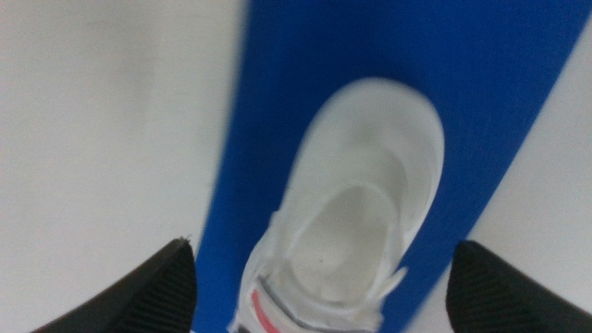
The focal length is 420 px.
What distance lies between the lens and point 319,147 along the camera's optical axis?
16.2 centimetres

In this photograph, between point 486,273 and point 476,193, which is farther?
point 476,193

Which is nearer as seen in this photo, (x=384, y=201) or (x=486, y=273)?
(x=486, y=273)

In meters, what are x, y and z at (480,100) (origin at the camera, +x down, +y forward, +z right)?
(-0.023, 0.143, 0.065)

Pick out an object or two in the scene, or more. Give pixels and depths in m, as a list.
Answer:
- mat [518,102]: 0.140 m
- shoe [356,208]: 0.163 m

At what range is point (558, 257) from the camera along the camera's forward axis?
0.152 m

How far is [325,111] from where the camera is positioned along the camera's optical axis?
0.522 ft

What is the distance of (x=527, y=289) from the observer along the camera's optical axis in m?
0.089

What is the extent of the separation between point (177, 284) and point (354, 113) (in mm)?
87

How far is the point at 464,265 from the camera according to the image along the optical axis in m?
0.108

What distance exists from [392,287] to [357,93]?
80 millimetres

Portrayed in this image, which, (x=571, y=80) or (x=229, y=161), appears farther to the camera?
(x=229, y=161)

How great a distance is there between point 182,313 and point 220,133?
82mm

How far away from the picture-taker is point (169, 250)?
11.0 centimetres

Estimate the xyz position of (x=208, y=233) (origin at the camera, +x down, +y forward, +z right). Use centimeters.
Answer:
(2.9, 18.7, -3.6)

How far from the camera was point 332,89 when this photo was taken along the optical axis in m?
0.156

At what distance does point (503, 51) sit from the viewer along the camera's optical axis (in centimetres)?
13.7

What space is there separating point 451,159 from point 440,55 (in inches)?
1.45
